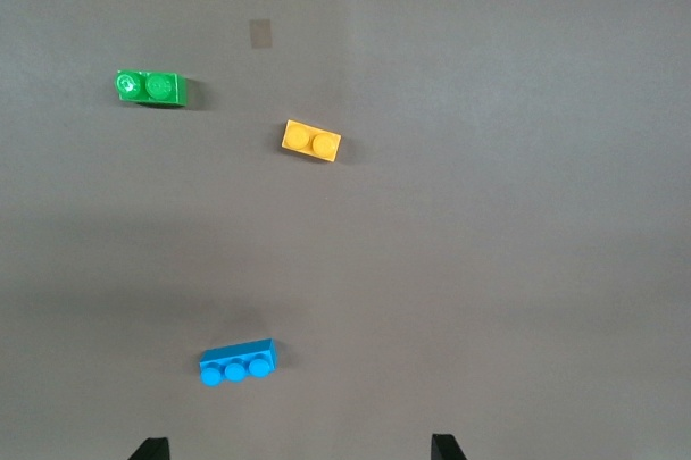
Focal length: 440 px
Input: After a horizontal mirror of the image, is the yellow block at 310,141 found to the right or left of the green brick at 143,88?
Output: left
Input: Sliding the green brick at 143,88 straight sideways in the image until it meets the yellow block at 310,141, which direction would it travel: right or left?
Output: right
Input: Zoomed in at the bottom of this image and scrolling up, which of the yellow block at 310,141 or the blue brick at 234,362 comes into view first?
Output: the blue brick
